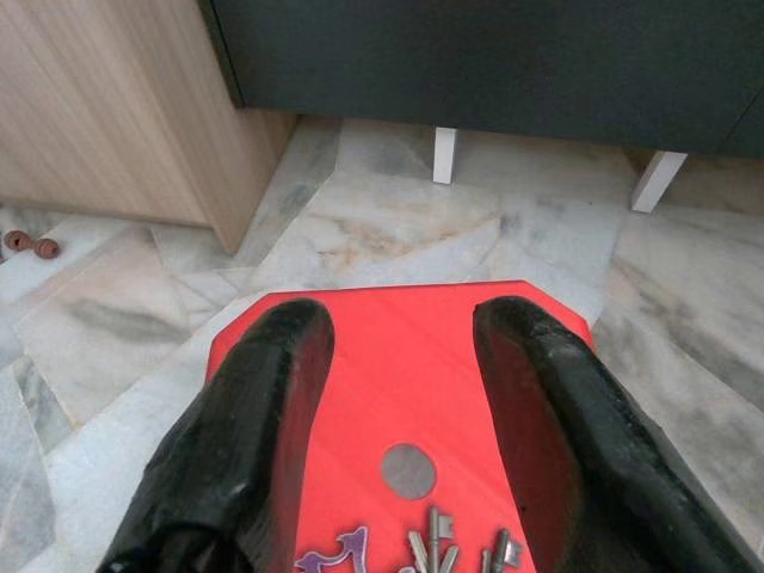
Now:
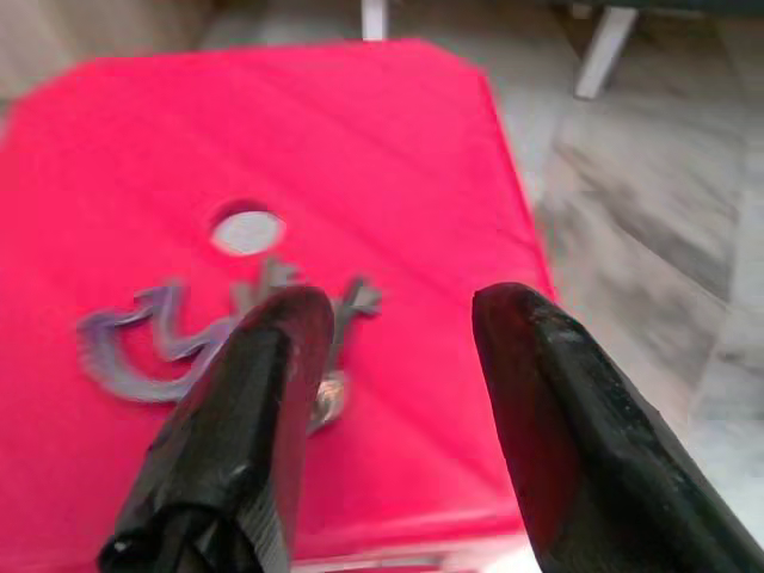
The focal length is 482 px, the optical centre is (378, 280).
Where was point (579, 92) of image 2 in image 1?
[636, 207]
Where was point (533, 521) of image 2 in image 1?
on the gripper
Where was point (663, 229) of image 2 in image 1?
[721, 351]
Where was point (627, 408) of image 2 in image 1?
on the gripper
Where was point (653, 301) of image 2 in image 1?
[714, 426]
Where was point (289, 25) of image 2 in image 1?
[364, 136]
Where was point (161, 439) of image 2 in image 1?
on the gripper
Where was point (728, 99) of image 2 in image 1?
out of view
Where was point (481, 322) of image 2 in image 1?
on the gripper
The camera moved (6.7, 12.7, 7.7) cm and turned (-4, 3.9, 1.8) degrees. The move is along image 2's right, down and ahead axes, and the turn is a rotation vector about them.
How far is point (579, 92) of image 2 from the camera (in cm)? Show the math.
Match in image 1: (636, 207)
Lens distortion: small
Without the rotation = (636, 207) rotated by (4, -3.9, -1.8) degrees = (595, 168)
Disparity in y = 168 - 92 = 76 px
Pixels from centre = 168 - 280 = -112 px
Depth = (focal length × move down - pixels from centre × move ahead) / disparity = (482 × 12.7 - (-112) × 7.7) / 76 = (6121.4 - (-862.4)) / 76 = 6983.8 / 76 = 91.9 cm
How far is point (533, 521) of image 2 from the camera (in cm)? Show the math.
Match in image 1: it moves with the camera, so can't triangulate
Depth by eye ≈ 7.2 cm
